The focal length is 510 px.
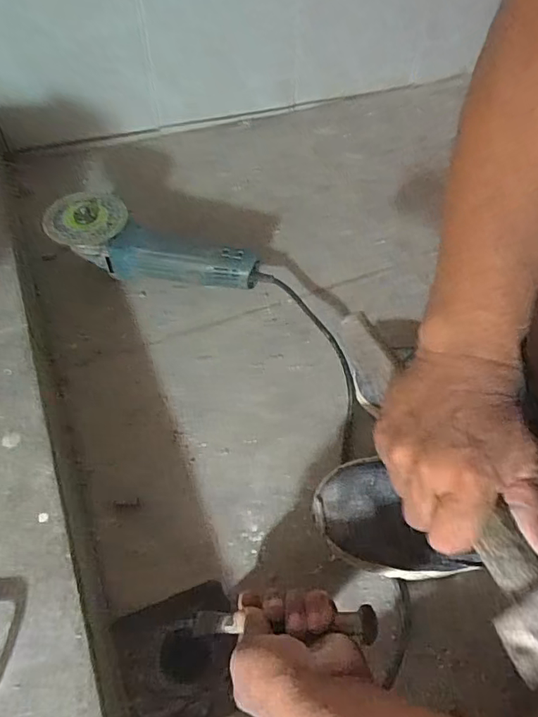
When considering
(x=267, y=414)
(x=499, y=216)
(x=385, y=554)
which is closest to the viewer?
(x=499, y=216)

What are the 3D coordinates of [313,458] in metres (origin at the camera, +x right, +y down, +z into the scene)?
(0.049, 0.109, 0.558)

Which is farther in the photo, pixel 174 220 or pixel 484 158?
pixel 174 220

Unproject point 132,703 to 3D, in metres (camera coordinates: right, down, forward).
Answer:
(-0.117, 0.296, 0.439)

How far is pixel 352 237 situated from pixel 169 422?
1.296 ft

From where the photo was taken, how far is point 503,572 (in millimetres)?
295

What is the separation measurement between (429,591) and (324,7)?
35.40 inches

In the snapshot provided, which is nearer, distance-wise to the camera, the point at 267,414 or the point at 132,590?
the point at 132,590

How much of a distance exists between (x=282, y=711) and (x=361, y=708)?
2.15 inches

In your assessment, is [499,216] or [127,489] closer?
[499,216]

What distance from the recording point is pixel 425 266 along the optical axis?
73.1 cm

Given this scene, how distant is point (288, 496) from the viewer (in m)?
0.535

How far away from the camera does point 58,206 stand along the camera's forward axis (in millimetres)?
665

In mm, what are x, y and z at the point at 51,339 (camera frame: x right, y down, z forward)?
(-272, -23, 642)

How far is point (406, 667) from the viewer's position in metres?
0.443

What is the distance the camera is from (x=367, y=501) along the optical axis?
0.466 m

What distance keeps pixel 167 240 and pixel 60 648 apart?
0.477m

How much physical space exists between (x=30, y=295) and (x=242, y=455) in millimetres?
367

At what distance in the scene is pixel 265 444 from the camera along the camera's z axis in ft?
1.857

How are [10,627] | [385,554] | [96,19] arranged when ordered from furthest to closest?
[96,19] → [385,554] → [10,627]

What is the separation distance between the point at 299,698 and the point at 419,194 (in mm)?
717

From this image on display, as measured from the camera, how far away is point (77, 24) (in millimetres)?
750

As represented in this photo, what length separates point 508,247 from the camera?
32.1 cm
